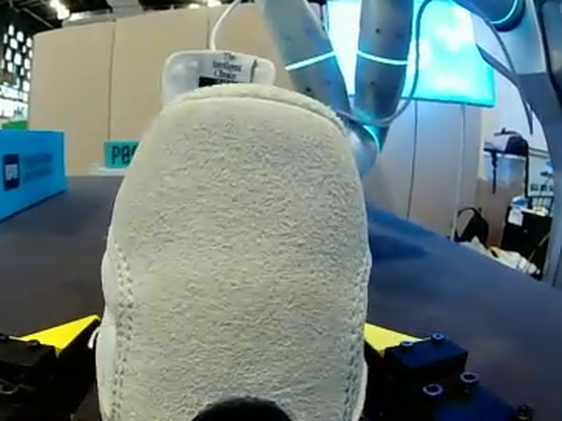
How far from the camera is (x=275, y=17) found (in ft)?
1.618

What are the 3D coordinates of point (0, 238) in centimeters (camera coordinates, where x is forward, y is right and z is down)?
(28.7, -33.5, 3.8)

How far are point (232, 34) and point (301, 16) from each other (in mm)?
1835

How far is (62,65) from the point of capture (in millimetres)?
2021

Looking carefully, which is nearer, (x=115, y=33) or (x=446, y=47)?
(x=446, y=47)

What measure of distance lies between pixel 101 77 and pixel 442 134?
274.6 centimetres

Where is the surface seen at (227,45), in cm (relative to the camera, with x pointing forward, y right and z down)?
(206.3, -33.9, -116.0)

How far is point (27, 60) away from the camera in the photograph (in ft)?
17.953

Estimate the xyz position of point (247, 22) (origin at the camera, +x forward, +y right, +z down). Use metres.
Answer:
(2.023, -0.187, -1.325)

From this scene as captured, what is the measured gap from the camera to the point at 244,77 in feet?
0.625

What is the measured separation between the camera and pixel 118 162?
64.57 inches

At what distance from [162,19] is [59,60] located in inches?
37.56

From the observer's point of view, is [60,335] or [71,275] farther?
[71,275]

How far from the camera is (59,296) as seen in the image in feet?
0.649

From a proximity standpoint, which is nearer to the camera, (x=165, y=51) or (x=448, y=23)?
(x=448, y=23)

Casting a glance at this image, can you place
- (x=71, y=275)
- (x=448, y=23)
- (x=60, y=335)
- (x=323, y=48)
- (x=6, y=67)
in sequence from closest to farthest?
(x=60, y=335)
(x=71, y=275)
(x=323, y=48)
(x=448, y=23)
(x=6, y=67)

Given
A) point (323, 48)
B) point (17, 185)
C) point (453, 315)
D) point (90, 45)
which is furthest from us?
point (90, 45)

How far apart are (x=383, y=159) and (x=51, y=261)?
237.5 cm

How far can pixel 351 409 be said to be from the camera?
0.061m

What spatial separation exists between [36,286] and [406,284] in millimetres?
318

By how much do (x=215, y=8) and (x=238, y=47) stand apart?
364 mm

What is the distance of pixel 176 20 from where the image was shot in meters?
2.028

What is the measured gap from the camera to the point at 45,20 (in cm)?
557.2
